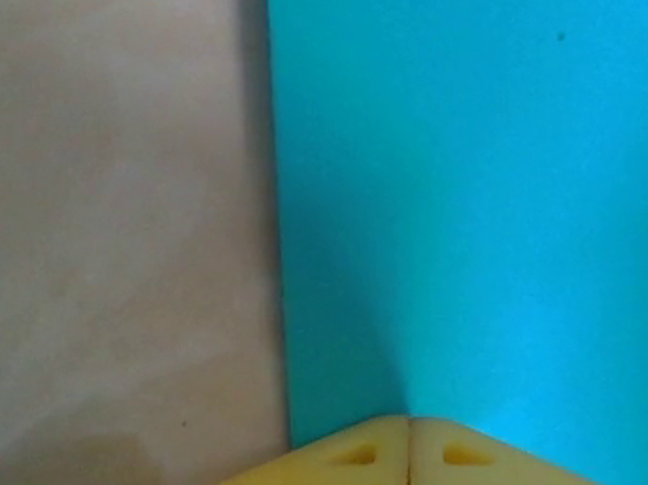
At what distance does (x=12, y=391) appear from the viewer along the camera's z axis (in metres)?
0.070

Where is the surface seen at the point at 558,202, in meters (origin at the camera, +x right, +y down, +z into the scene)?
(0.032, -0.005, 0.100)

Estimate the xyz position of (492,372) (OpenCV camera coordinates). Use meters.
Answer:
(0.023, 0.018, 0.102)

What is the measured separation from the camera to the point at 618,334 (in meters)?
0.115

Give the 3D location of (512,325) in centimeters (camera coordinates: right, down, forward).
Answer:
(2.6, 1.1, 10.2)

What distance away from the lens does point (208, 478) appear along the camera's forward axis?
83mm

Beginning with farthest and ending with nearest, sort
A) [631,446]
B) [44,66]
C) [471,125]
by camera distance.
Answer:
[631,446]
[471,125]
[44,66]

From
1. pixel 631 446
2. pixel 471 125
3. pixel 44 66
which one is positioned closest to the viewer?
pixel 44 66

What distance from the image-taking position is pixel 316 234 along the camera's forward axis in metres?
0.081

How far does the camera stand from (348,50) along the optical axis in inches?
3.02

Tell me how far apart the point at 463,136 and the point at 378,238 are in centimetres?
1.6

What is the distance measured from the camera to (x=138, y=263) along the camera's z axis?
0.072 metres

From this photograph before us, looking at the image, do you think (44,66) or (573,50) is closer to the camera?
(44,66)

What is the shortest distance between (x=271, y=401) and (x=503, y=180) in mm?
39

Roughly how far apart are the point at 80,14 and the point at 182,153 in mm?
15

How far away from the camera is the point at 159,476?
3.15 inches

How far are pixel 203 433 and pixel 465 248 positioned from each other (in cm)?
3.8

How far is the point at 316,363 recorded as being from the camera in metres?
0.086

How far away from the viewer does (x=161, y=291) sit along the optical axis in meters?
0.074

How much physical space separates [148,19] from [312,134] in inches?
0.79

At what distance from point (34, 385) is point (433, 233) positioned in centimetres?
4.6

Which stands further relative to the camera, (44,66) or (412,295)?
(412,295)
